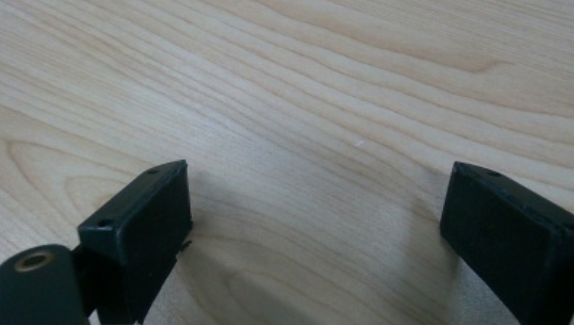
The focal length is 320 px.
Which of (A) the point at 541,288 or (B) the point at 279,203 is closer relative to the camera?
(A) the point at 541,288

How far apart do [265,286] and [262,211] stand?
0.079 ft

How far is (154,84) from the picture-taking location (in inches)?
5.15

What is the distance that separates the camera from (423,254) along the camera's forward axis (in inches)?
3.91

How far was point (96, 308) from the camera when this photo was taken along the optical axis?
0.061m

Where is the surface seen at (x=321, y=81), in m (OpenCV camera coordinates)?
(0.015, -0.034, 0.132)

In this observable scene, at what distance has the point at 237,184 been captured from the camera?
110mm

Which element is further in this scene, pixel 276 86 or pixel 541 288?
pixel 276 86

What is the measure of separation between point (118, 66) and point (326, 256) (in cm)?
11.8

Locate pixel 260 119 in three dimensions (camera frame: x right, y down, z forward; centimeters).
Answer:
(-1.0, -1.7, 12.3)

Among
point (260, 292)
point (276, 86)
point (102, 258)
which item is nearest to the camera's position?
point (102, 258)

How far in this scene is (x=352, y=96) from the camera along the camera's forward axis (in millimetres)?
128

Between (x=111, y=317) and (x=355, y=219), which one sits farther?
(x=355, y=219)

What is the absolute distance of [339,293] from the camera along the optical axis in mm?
94

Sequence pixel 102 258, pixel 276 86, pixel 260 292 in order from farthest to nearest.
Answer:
pixel 276 86
pixel 260 292
pixel 102 258

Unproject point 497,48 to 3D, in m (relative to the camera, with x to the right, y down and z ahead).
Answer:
(0.094, -0.051, 0.142)

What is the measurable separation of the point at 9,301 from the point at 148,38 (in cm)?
12.7

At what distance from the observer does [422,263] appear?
0.098 m

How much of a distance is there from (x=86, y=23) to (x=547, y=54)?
21.1cm

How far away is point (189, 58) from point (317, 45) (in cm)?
5.7

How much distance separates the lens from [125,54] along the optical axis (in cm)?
13.9

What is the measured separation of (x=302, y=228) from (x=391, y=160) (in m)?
0.041

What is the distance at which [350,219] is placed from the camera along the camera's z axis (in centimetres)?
10.4
